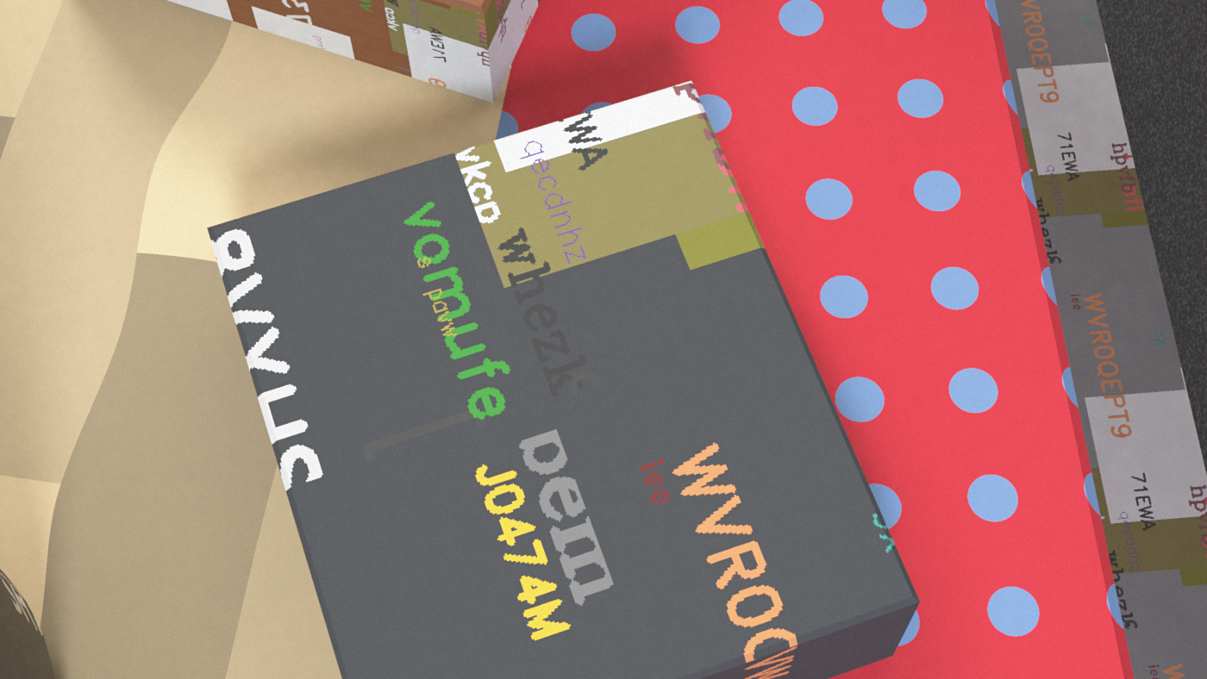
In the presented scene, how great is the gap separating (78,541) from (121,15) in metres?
0.090

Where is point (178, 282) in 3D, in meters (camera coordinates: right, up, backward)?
(-0.065, 0.009, -0.286)

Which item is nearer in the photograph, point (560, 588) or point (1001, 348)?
point (560, 588)

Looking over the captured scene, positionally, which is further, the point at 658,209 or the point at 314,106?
the point at 314,106

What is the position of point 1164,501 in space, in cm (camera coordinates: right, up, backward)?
(33.8, -9.7, -113.6)

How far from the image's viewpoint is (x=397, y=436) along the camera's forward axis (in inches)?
9.71

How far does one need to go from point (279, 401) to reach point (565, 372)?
3.8 centimetres

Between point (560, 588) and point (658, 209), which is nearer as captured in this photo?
point (560, 588)

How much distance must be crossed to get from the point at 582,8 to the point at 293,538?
0.326ft

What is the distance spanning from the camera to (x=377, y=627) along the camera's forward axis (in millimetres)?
236

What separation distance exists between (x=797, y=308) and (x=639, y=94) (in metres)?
0.045

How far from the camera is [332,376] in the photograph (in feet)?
0.821

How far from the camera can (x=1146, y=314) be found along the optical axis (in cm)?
118.9

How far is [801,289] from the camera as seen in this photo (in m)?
0.286

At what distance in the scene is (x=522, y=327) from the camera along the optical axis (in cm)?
25.3

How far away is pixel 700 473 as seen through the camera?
0.802 ft

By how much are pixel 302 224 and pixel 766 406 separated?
0.225 ft

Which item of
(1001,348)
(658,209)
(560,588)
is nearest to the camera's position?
(560,588)

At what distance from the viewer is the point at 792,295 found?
0.936ft

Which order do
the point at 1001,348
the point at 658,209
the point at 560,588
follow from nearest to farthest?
the point at 560,588 → the point at 658,209 → the point at 1001,348

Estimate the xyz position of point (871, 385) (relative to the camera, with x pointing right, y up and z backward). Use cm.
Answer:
(4.0, -0.7, -27.9)

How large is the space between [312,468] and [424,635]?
0.027 meters

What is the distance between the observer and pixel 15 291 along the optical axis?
0.938 ft
